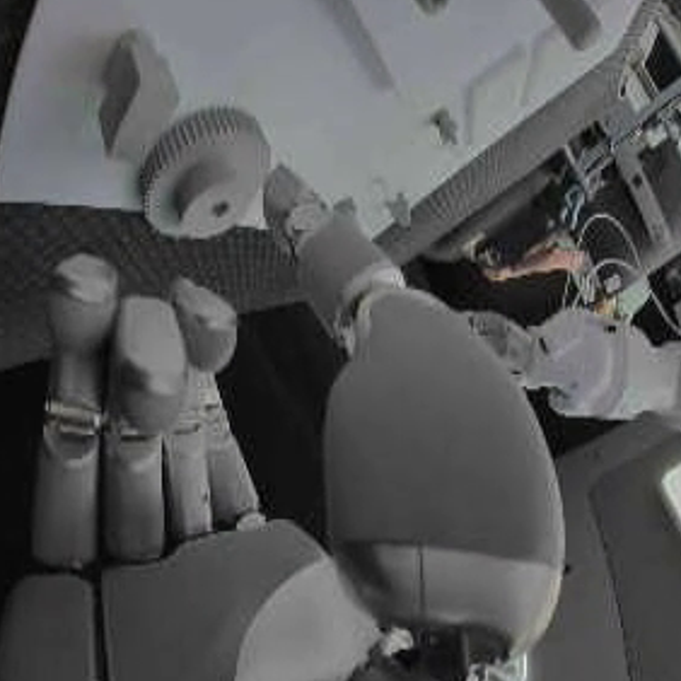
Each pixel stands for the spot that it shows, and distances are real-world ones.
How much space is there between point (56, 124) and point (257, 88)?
7.6cm

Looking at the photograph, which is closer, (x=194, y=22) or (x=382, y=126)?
(x=194, y=22)

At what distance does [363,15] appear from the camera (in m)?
0.093

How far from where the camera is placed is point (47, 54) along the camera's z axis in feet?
0.164

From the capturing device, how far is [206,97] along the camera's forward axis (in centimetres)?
10.1

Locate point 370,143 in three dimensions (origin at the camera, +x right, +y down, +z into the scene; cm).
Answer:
(2.3, -10.4, 20.4)

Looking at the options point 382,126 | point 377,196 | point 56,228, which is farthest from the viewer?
point 377,196

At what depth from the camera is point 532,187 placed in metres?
1.279

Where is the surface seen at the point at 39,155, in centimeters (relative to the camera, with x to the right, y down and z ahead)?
(-9.9, -5.2, 7.2)

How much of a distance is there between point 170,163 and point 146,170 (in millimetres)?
15

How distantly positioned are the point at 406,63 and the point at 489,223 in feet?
4.888

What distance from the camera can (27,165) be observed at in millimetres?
70

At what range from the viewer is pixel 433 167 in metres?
0.310

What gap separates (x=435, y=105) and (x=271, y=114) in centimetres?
12.7

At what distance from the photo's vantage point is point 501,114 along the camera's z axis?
0.860 feet

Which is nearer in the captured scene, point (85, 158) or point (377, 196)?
point (85, 158)

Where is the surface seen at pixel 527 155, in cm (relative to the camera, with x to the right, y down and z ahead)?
(33.6, -24.8, 49.8)

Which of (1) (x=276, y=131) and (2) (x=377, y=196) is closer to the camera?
(1) (x=276, y=131)

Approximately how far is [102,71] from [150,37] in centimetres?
1.7

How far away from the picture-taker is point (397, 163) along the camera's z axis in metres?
0.253

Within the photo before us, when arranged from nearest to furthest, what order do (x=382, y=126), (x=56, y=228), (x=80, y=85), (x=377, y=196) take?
1. (x=80, y=85)
2. (x=56, y=228)
3. (x=382, y=126)
4. (x=377, y=196)

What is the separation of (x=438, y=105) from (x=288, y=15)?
145 mm

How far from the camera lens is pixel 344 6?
98mm
